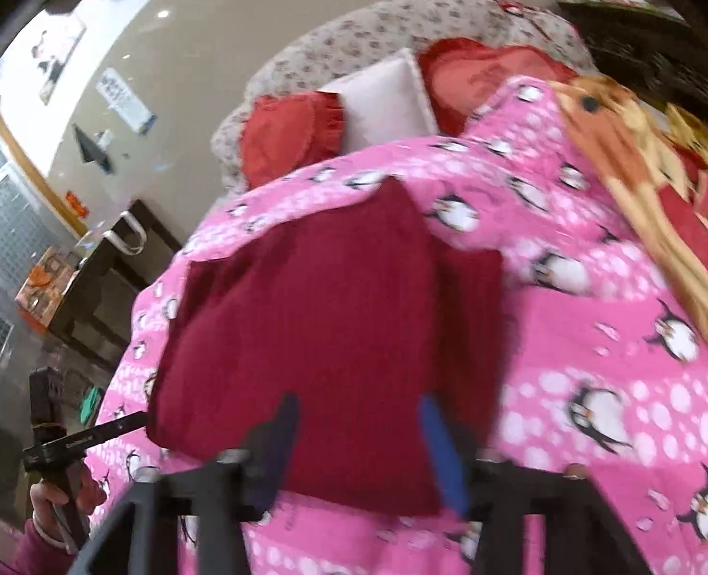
What's the range from the camera to the spot at (194, 381)?
Options: 13.0cm | 26.2cm | 6.5cm
26.2cm

What's the range from the camera to the spot at (295, 206)?
Options: 37.2cm | 55.4cm
37.2cm

What's the range from the camera to the spot at (111, 249)?
Options: 134.0cm | 236.4cm | 75.9cm
134.0cm

What's the range from the camera to the spot at (603, 236)?
Options: 32.9cm | 14.8cm | 22.1cm | 48.9cm
22.1cm

What's the range from the camera to the spot at (409, 129)?
Options: 26.7cm | 41.8cm | 65.5cm
65.5cm

